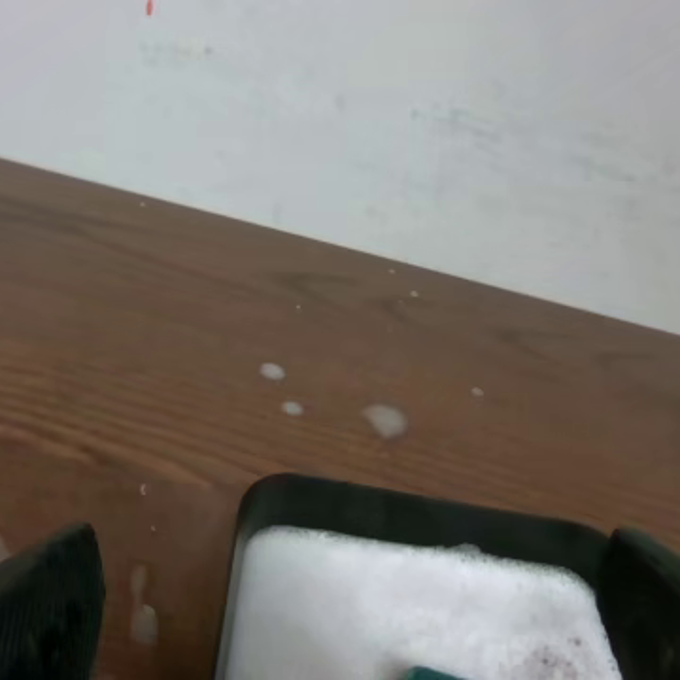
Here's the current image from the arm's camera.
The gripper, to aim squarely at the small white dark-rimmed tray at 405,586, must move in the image down.
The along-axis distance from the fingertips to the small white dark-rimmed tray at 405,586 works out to 13 cm.
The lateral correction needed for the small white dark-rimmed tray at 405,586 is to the right.
